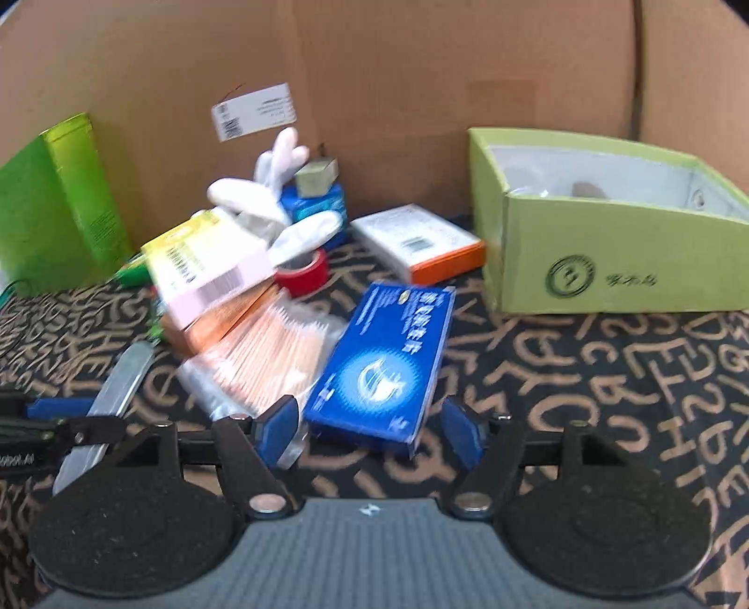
> Starting at the middle of the photo, does the path to the green bin at column 604, row 262 head towards or away from the right border?
Options: away from | towards
towards
> Going by the picture, should the green bin at column 604, row 262 be shifted left or right to make it less off-centre?
Options: right | left
left
